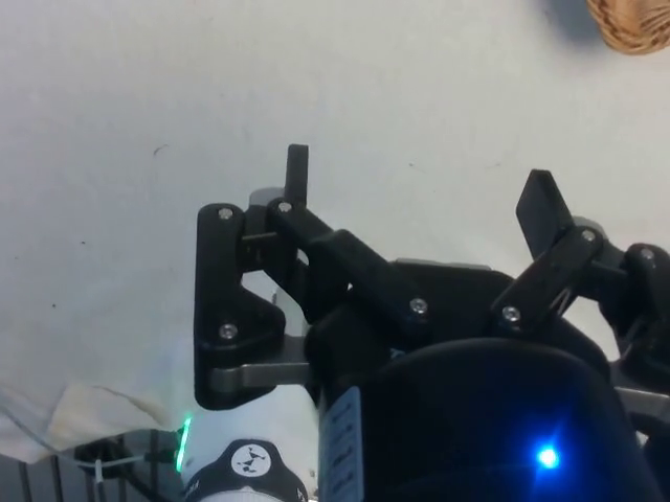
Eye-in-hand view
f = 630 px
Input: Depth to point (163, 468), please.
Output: 78.1 cm
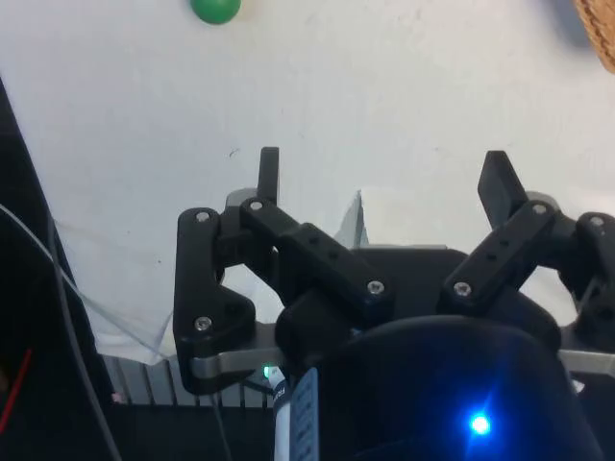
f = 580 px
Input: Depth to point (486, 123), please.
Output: 61.8 cm
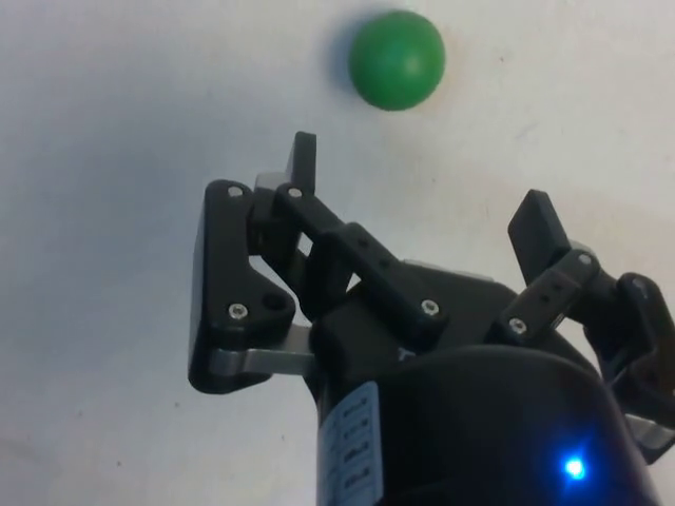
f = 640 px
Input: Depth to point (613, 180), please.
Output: 36.0 cm
